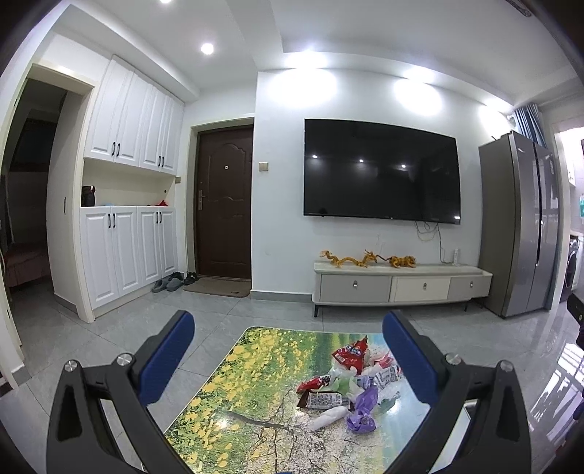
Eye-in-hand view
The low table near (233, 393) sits 1.3 ft from the camera.
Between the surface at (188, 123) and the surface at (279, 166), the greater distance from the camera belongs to the surface at (188, 123).
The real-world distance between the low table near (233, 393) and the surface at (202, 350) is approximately 3.3 ft.
